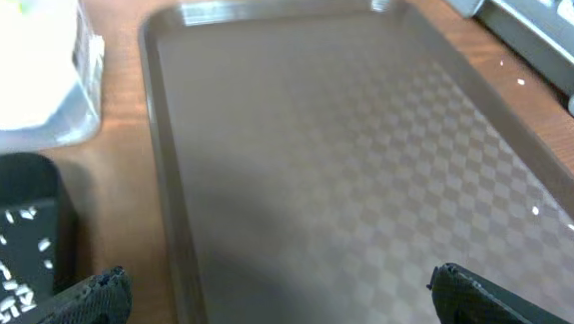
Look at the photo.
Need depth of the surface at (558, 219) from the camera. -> 0.244m
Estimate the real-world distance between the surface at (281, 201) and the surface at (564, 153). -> 0.261m
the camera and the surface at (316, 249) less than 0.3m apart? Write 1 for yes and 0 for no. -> 1
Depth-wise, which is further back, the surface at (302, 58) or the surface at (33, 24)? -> the surface at (302, 58)
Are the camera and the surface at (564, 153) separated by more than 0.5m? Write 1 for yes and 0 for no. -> 0
